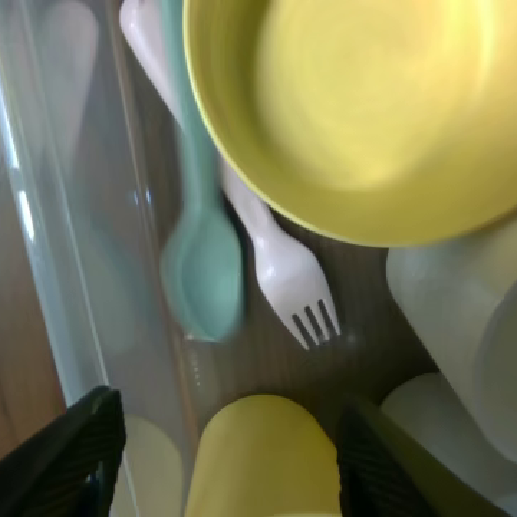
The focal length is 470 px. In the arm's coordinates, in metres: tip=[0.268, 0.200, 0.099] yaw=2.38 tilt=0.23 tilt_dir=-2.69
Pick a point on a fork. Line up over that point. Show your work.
Fork: pixel (290, 275)
Where the gripper would land: (204, 280)
Error right in the image ≈ 0.037 m
Error up in the image ≈ 0.003 m
Image right, in the arm's axes = (cos(yaw), sin(yaw)) = (cos(2.38), sin(2.38)) = (-0.724, 0.690)
Image up, in the arm's axes = (-sin(yaw), cos(yaw)) = (-0.690, -0.724)
Move = error right × image right + error up × image up = 0.037 × (-0.724, 0.690) + 0.003 × (-0.690, -0.724) = (-0.029, 0.023) m
Goal = tip + move = (0.268, 0.200) + (-0.029, 0.023) = (0.239, 0.223) m
Distance to move = √((-0.029)² + 0.023²) = 0.037 m
Lined up already (within 0.02 m)? 0.037 ≥ 0.02, so no
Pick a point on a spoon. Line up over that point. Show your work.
Spoon: pixel (201, 257)
Where the gripper would land: (204, 280)
Error right in the image ≈ -0.001 m
Error up in the image ≈ 0.010 m
Image right, in the arm's axes = (cos(yaw), sin(yaw)) = (cos(2.38), sin(2.38)) = (-0.724, 0.690)
Image up, in the arm's axes = (-sin(yaw), cos(yaw)) = (-0.690, -0.724)
Move = error right × image right + error up × image up = -0.001 × (-0.724, 0.690) + 0.010 × (-0.690, -0.724) = (-0.006, -0.008) m
Goal = tip + move = (0.268, 0.200) + (-0.006, -0.008) = (0.262, 0.192) m
Distance to move = √((-0.006)² + (-0.008)²) = 0.010 m
Lined up already (within 0.02 m)? 0.010 < 0.02, so yes
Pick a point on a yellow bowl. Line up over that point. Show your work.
Yellow bowl: pixel (402, 112)
Where the gripper would land: (204, 280)
Error right in the image ≈ 0.077 m
Error up in the image ≈ 0.071 m
Image right, in the arm's axes = (cos(yaw), sin(yaw)) = (cos(2.38), sin(2.38)) = (-0.724, 0.690)
Image up, in the arm's axes = (-sin(yaw), cos(yaw)) = (-0.690, -0.724)
Move = error right × image right + error up × image up = 0.077 × (-0.724, 0.690) + 0.071 × (-0.690, -0.724) = (-0.105, 0.002) m
Goal = tip + move = (0.268, 0.200) + (-0.105, 0.002) = (0.163, 0.202) m
Distance to move = √((-0.105)² + 0.002²) = 0.105 m
Lined up already (within 0.02 m)? 0.105 ≥ 0.02, so no
